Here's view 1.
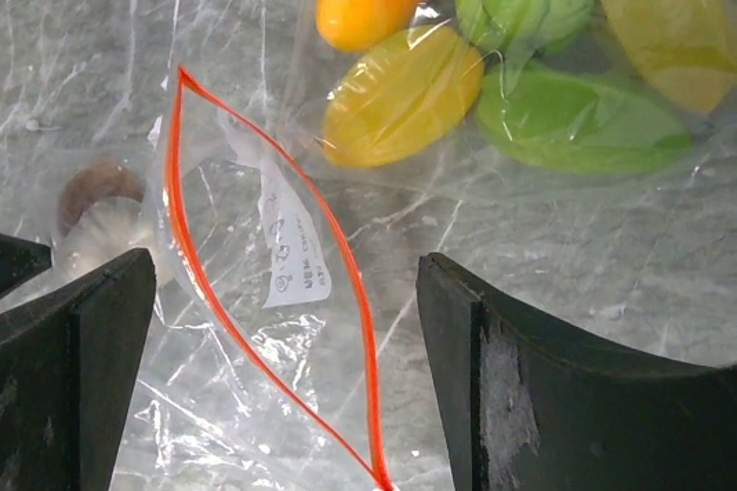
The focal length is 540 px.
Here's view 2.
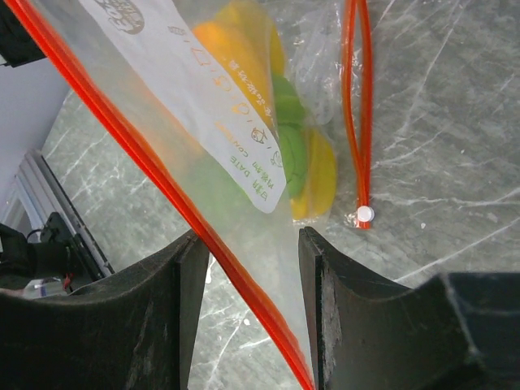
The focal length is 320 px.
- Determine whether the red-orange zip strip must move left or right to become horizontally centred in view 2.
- Left.
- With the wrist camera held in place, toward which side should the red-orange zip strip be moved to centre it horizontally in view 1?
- Right.
